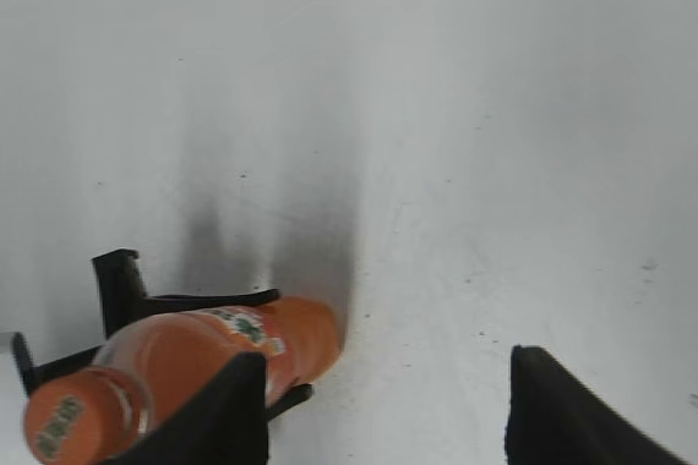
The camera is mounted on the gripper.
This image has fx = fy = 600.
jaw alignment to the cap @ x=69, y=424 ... left by 9.8 centimeters, then down by 4.8 centimeters
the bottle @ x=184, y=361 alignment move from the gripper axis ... left by 7.7 centimeters, then down by 5.5 centimeters
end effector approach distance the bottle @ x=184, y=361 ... 10.1 centimeters
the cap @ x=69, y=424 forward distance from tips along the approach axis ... 5.5 centimeters
